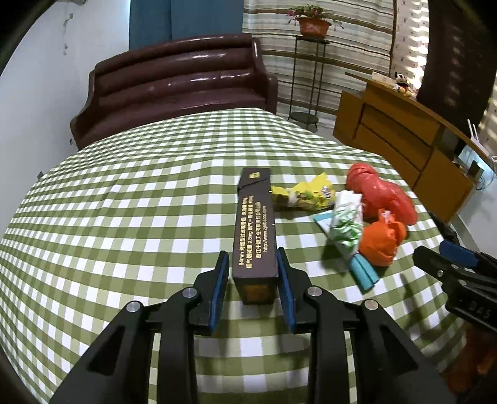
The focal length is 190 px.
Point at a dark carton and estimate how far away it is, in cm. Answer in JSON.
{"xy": [255, 230], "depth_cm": 10.7}
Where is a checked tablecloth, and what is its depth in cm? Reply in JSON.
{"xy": [124, 224], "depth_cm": 17.2}
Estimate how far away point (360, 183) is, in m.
0.178
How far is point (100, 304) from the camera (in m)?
0.110
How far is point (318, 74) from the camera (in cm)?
142.1
